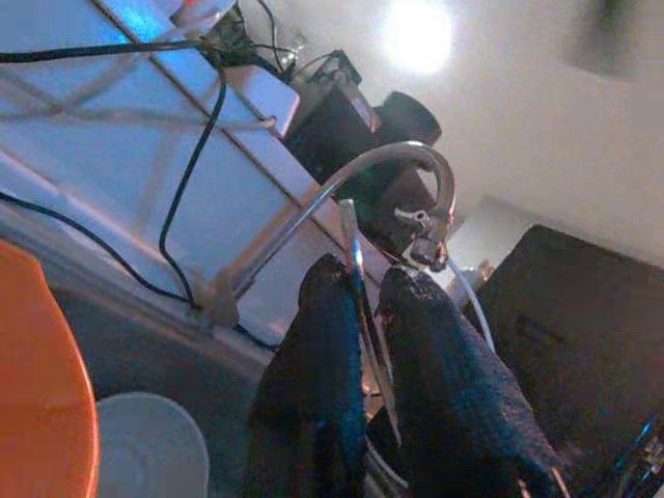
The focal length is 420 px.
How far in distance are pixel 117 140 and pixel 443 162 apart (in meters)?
0.35

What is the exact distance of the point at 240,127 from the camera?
1.544 ft

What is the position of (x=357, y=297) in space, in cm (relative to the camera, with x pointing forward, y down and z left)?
(8.8, 0.9, -0.6)

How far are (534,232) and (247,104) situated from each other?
478 mm

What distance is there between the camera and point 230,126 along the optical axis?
467 mm

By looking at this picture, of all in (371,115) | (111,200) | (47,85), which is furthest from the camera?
(371,115)

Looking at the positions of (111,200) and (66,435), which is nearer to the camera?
(66,435)

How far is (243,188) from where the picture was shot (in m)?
0.53

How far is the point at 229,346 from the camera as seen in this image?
55.7cm

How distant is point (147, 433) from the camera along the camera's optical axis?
0.45 metres

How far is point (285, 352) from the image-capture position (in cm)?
7.1

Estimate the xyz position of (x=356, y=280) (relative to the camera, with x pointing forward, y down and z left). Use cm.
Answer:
(9.1, 0.6, -0.6)

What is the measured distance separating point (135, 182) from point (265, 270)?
0.699ft

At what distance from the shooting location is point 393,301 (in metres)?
0.08

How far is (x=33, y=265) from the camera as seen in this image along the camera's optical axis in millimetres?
191

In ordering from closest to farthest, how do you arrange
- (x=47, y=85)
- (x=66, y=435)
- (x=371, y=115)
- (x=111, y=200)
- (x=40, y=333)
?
(x=66, y=435) < (x=40, y=333) < (x=47, y=85) < (x=111, y=200) < (x=371, y=115)

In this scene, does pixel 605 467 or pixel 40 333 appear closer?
pixel 40 333

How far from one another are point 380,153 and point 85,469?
0.44 m

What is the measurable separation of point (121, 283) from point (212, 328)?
0.13 metres

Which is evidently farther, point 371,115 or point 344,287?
point 371,115

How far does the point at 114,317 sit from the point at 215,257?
0.500 feet

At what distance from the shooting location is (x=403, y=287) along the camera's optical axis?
0.08m

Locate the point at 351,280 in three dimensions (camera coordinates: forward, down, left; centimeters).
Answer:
(9.0, 0.6, -0.4)
